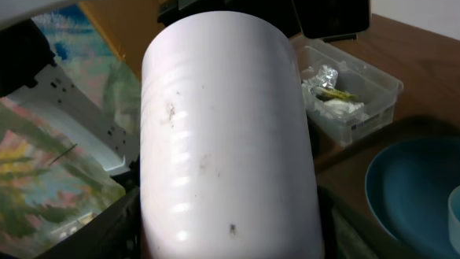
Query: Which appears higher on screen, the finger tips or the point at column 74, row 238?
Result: the finger tips
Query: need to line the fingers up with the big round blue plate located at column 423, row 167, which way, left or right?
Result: right
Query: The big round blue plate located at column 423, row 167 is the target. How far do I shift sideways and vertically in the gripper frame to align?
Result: right: 0.315 m, down: 0.169 m
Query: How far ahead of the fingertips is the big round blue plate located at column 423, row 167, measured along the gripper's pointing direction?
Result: 0.262 m
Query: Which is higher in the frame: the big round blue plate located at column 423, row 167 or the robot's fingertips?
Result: the big round blue plate located at column 423, row 167
